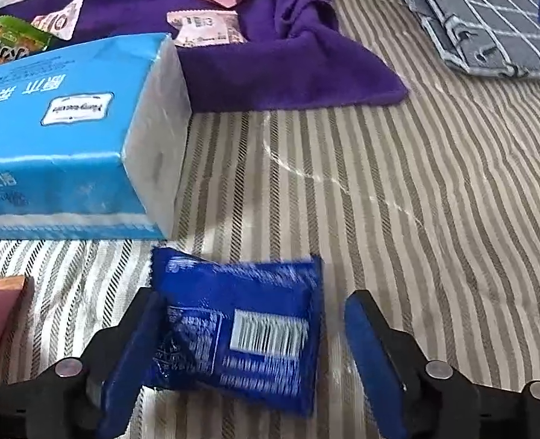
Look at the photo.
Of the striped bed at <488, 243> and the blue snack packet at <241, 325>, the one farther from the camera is the striped bed.
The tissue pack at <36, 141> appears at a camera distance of 11 centimeters.
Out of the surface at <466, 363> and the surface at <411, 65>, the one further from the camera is the surface at <411, 65>.
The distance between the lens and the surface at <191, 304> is 10 centimeters.
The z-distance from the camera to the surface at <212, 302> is 10 centimeters.
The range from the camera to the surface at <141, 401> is 11 centimeters.
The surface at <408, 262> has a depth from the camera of 14 centimeters.
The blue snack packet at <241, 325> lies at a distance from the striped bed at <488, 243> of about 11 centimeters.
